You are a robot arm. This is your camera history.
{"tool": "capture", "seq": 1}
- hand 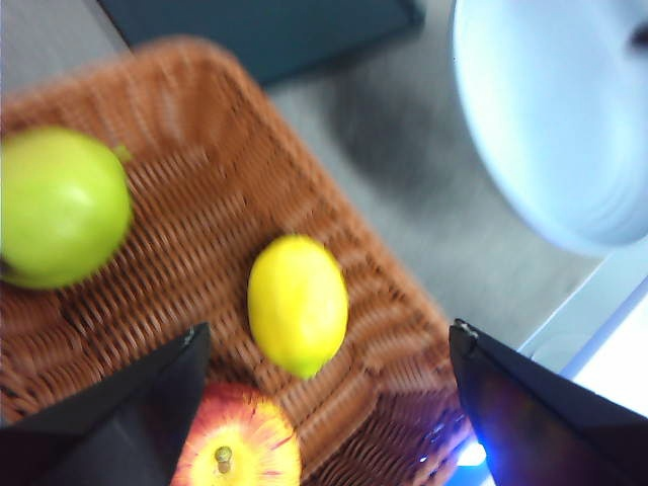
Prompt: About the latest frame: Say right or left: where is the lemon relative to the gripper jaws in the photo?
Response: Left.

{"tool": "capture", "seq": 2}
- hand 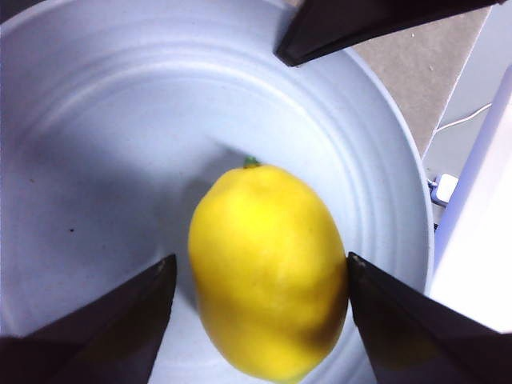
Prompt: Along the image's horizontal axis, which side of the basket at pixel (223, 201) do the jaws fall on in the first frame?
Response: Right.

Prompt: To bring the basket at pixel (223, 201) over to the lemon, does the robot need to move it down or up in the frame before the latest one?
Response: Down.

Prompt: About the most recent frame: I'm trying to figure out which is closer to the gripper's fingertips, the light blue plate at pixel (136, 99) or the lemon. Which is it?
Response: The lemon.

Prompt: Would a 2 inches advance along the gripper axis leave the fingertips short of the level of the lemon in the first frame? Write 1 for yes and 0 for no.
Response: 1

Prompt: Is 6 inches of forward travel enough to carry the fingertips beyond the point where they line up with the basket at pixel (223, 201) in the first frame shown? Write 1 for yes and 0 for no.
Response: 0

